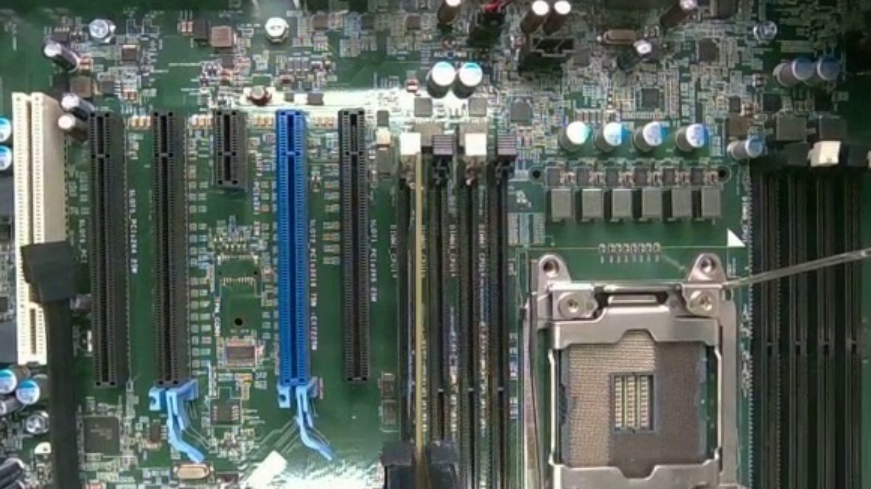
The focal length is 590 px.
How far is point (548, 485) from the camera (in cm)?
20.2
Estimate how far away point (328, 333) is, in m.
0.202
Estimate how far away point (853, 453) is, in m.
0.208
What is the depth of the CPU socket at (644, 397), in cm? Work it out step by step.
Actual span ~ 7.0 cm
Opposite edges: (541, 401), (736, 394)
Apparent span = sqrt((736 - 541)**2 + (401 - 394)**2) = 195 px
Depth = focal length * actual span / apparent span = 590 * 7.0 / 195 = 21.2 cm
